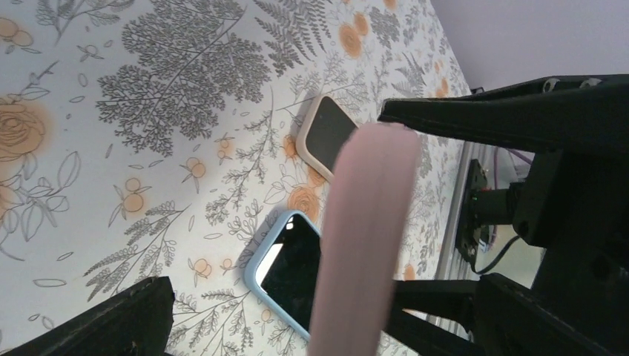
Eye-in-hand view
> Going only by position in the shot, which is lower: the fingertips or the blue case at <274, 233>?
The fingertips.
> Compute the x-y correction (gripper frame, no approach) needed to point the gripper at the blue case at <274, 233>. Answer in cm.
Left: 3.7 centimetres, down: 7.6 centimetres.
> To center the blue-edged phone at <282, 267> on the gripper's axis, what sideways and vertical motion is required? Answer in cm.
Left: 3.0 centimetres, down: 10.1 centimetres.
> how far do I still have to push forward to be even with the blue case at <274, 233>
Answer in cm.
About 13.9 centimetres.
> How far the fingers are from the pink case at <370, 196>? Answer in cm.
About 5.3 centimetres.
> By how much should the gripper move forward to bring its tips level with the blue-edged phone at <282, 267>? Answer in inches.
About 5.1 inches.
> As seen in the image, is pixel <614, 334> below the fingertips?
Yes.
